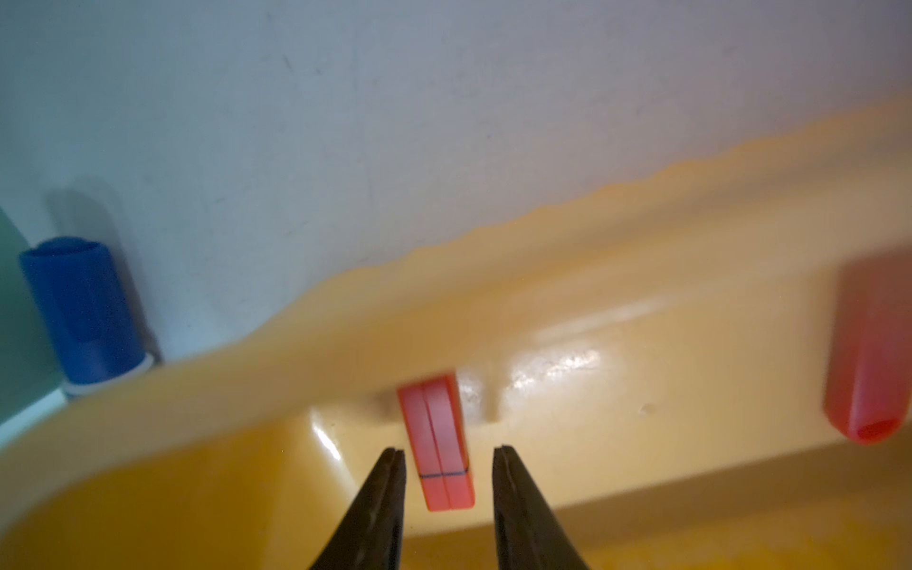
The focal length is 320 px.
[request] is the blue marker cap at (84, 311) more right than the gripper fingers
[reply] no
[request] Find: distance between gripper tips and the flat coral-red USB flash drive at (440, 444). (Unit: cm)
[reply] about 0.6 centimeters
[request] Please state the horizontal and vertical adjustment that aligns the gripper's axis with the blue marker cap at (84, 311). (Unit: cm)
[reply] left 9.4 centimeters, up 4.5 centimeters
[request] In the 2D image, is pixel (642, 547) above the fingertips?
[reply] no
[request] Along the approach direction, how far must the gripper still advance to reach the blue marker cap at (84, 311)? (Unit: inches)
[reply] about 0.3 inches
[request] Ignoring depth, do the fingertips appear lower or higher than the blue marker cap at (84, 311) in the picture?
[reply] lower
